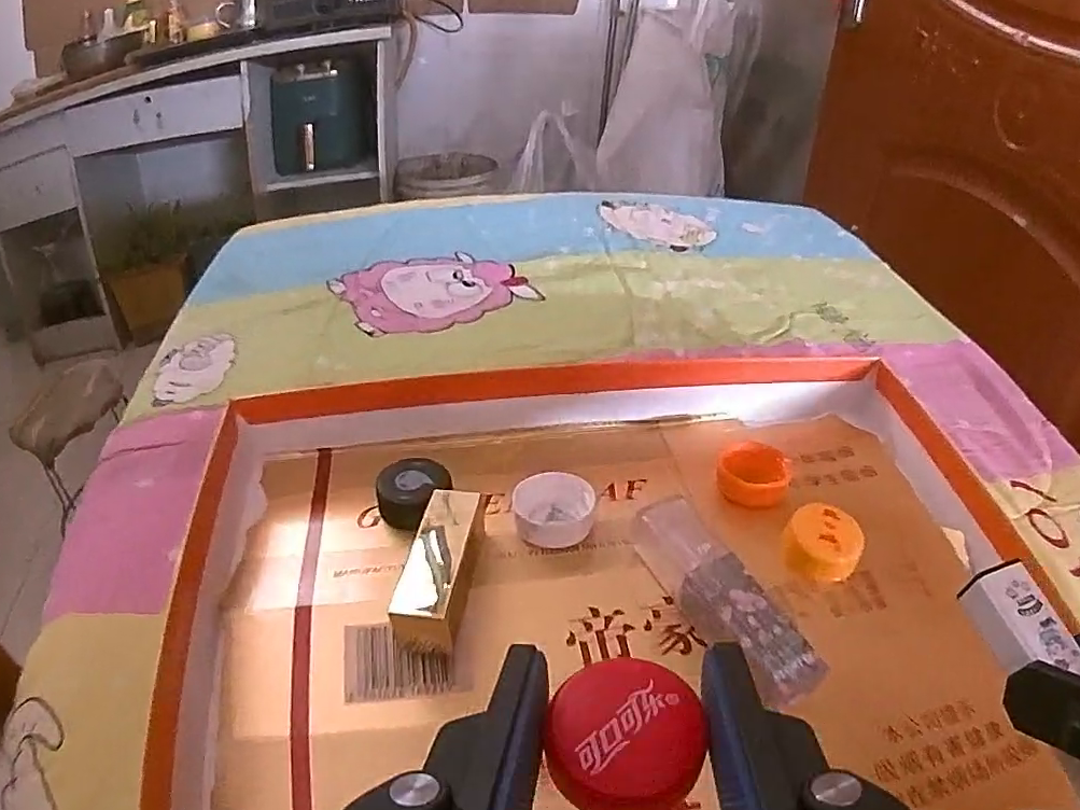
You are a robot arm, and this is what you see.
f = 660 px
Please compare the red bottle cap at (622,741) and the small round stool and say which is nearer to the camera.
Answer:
red bottle cap
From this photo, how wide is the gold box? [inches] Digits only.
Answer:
0.8
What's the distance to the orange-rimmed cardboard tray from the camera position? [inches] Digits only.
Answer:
7.9
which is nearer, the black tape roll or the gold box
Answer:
gold box
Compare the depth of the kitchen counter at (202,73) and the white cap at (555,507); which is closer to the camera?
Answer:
white cap
